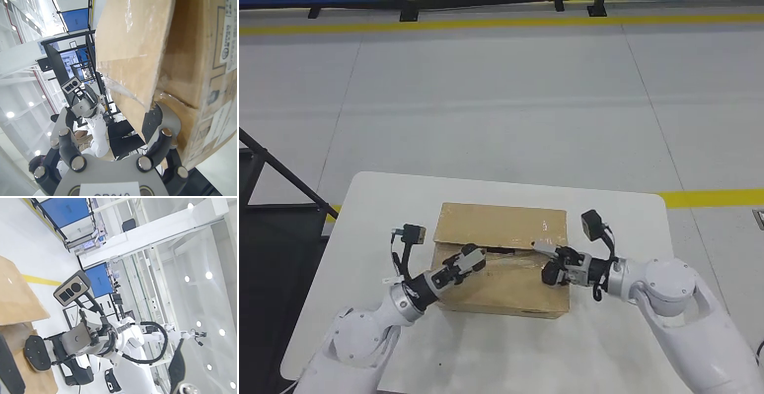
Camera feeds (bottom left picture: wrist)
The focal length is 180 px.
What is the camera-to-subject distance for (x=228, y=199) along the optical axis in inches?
188.96

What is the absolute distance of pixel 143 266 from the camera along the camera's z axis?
7.248 m

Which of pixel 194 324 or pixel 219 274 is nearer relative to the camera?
pixel 219 274

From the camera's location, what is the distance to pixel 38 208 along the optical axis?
3819 millimetres

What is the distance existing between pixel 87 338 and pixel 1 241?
83.60 inches

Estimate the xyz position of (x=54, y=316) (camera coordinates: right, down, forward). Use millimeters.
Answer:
(-955, 300, 2625)

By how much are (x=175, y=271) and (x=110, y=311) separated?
445.4cm

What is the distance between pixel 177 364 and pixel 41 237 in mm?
3801

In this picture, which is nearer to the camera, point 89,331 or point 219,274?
point 89,331

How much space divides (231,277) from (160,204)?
3001 mm

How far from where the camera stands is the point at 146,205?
623.9cm

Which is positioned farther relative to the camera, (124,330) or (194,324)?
(194,324)

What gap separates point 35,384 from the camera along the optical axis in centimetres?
22.0

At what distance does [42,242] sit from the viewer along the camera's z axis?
335.2 centimetres

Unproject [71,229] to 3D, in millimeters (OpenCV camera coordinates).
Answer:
(-1254, -1754, 5036)

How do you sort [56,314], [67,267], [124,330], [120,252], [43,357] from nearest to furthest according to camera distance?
[43,357]
[124,330]
[56,314]
[67,267]
[120,252]

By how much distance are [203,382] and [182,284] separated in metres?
7.129

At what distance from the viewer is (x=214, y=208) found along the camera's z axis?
191.43 inches

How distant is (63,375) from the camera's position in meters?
2.234

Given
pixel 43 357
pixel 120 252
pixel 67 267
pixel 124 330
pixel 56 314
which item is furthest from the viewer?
pixel 120 252

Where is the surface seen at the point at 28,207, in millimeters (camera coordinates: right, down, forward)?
(-1579, -1564, 3254)

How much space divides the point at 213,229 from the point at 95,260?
3.317 metres

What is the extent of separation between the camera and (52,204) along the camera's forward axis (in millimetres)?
3833
